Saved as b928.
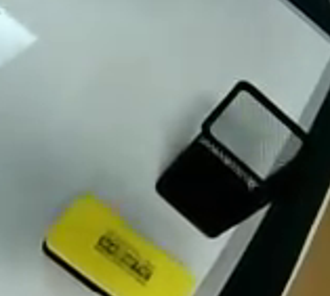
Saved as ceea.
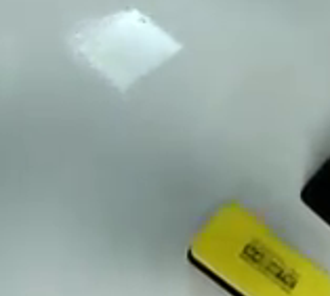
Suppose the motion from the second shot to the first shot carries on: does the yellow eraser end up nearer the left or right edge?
left
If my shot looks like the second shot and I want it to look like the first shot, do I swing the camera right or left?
right
